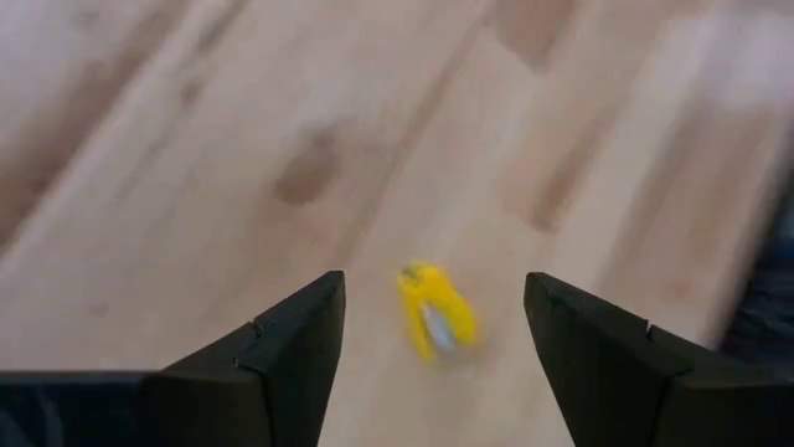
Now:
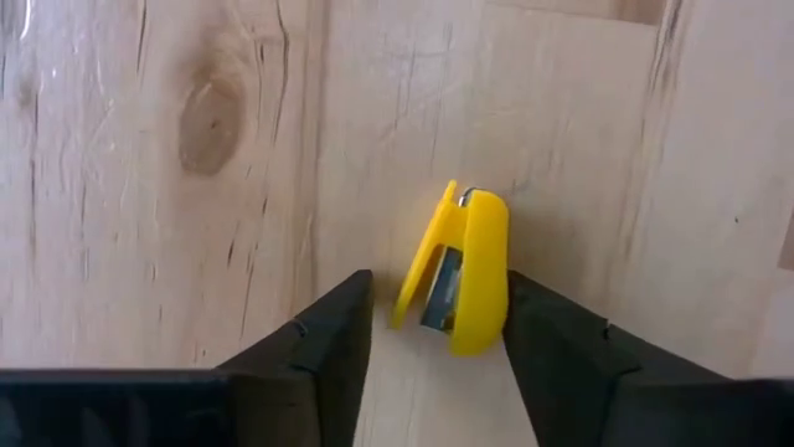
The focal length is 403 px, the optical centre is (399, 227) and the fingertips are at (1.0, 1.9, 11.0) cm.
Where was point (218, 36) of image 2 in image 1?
[342, 130]
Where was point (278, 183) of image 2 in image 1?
[334, 229]
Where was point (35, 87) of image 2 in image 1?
[197, 92]
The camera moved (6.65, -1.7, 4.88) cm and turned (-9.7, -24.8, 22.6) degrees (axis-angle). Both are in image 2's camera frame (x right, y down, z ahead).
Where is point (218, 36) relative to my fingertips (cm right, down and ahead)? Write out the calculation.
Same point in image 1: (342, 130)
Lens distortion: small
Without the rotation = (342, 130) rotated by (9.7, 24.8, -22.6) degrees = (467, 50)
Disparity in x = 467 - 218 = 249 px
Pixels from centre = 467 - 399 = 68 px
Depth = (focal length × move right - pixels from centre × move ahead) / disparity = (403 × 6.65 - 68 × 4.88) / 249 = (2679.95 - 331.84) / 249 = 2348.11 / 249 = 9.4 cm
Right of the camera = (x - centre x) × depth / focal length = (218 - 399) × 9.4 / 403 = -4.2 cm
Down from the camera = (y - centre y) × depth / focal length = (36 - 227) × 9.4 / 403 = -4.5 cm
From the fingertips = (right, down, depth) - fingertips = (-4.2, -4.5, 9.4) - (1.0, 1.9, 11.0) = (-5.2, -6.4, -1.6) cm
Between the fingers? no
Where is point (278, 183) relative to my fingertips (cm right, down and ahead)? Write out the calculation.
Same point in image 1: (334, 229)
Lens distortion: small
Without the rotation = (334, 229) rotated by (9.7, 24.8, -22.6) degrees = (500, 151)
Disparity in x = 500 - 278 = 222 px
Pixels from centre = 500 - 399 = 101 px
Depth = (focal length × move right - pixels from centre × move ahead) / disparity = (403 × 6.65 - 101 × 4.88) / 222 = (2679.95 - 492.88) / 222 = 2187.07 / 222 = 9.9 cm
Right of the camera = (x - centre x) × depth / focal length = (278 - 399) × 9.9 / 403 = -3.0 cm
Down from the camera = (y - centre y) × depth / focal length = (183 - 227) × 9.9 / 403 = -1.1 cm
From the fingertips = (right, down, depth) - fingertips = (-3.0, -1.1, 9.9) - (1.0, 1.9, 11.0) = (-4.0, -3.0, -1.1) cm
Between the fingers? no
